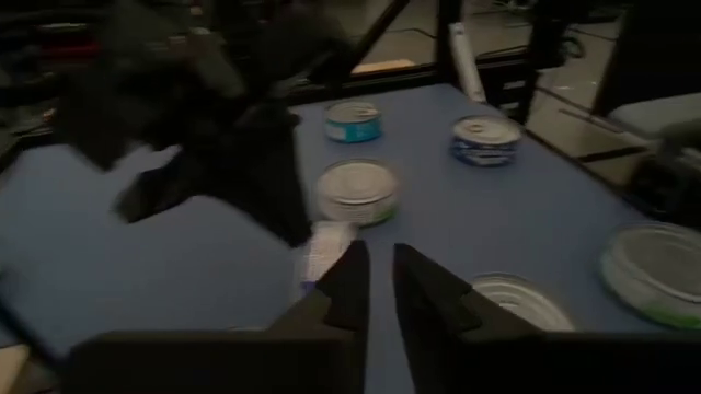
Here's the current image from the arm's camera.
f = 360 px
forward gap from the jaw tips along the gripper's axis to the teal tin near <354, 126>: 40.4cm
